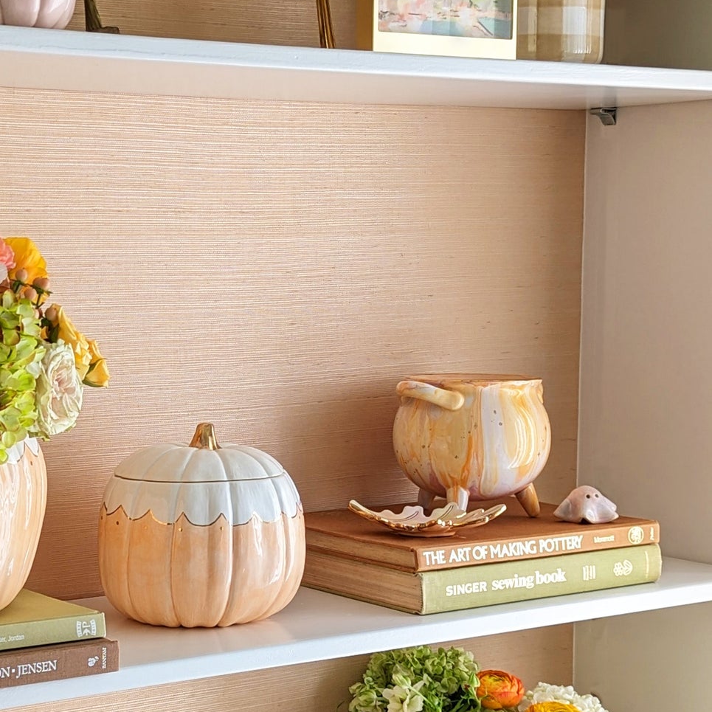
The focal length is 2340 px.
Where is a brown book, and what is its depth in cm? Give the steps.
Position in the image: (471, 542)
Opposite edges: (305, 542), (657, 536)
Size in pixels = √((657 - 305)² + (542 - 536)²) = 352 px
Physical size ≈ 31.2 cm
Depth = focal length × physical size / size in pixels = 2340 × 31.2 / 352 = 207.4 cm
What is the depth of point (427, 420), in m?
2.113
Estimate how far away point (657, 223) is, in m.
2.298
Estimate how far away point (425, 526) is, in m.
2.062
